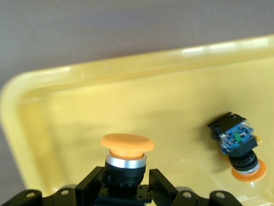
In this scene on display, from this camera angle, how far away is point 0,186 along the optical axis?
8.12 inches

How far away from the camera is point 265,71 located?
0.213 meters

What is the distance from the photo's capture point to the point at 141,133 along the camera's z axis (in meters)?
0.212

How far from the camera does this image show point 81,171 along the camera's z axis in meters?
0.214

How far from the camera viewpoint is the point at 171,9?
184mm

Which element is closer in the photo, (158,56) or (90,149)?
(158,56)

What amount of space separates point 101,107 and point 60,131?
5.0 centimetres

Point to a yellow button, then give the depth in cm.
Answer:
[128,144], 13.0 cm

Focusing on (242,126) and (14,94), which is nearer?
(14,94)

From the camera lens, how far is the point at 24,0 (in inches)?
6.55

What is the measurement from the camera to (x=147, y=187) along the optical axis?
13.6cm

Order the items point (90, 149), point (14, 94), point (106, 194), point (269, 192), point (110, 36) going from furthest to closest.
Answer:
point (269, 192) → point (90, 149) → point (110, 36) → point (14, 94) → point (106, 194)

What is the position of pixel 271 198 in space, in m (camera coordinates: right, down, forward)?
(0.200, 0.142, 0.266)

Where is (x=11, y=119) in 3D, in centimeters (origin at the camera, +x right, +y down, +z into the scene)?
(-10.9, 1.4, 16.2)

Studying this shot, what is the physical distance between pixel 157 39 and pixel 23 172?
18.1 centimetres

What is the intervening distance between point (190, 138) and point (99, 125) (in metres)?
0.108

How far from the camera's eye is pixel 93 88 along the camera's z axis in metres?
0.193

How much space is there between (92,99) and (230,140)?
0.155 m
